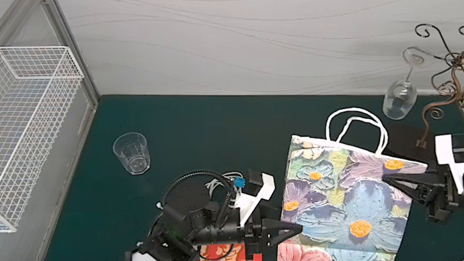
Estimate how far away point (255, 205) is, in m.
0.626
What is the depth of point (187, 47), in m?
1.137
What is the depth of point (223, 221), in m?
0.639
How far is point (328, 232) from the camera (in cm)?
67.7
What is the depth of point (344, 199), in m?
0.646
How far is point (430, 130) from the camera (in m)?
1.047
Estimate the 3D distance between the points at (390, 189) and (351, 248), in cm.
14.0
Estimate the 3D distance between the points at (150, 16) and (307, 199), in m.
0.687
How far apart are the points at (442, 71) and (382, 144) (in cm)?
38.4
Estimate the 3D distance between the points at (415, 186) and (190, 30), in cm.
73.8
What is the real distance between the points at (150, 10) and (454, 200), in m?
0.856
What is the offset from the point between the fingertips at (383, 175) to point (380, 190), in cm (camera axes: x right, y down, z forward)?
-0.1, 2.5, 1.6
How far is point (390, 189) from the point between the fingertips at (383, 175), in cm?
3.1
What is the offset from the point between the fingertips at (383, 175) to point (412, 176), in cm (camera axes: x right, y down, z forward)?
3.5, -0.1, -2.8
